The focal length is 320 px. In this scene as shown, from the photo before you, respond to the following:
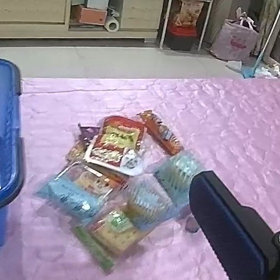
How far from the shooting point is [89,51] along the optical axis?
1.712 meters

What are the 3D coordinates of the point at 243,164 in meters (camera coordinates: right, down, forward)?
(0.189, 0.049, 0.548)

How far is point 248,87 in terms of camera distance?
778mm

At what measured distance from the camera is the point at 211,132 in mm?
601

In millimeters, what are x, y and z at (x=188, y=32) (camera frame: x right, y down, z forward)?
(333, -664, 1917)

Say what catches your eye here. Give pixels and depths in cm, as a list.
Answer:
- desk (230,105): 69.6 cm
- narrow green packet (92,245): 36.3 cm

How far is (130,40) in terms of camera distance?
1914 millimetres

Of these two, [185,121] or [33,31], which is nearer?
[185,121]

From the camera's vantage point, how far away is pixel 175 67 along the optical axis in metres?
1.780

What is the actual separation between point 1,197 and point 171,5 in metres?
1.809

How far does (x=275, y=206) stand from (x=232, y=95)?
334mm

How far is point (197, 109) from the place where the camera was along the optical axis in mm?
655

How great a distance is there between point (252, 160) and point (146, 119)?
0.216 metres

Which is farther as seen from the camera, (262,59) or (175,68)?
(262,59)

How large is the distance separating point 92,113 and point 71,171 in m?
0.187

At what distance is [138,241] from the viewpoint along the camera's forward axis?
383mm

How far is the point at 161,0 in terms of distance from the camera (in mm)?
1778
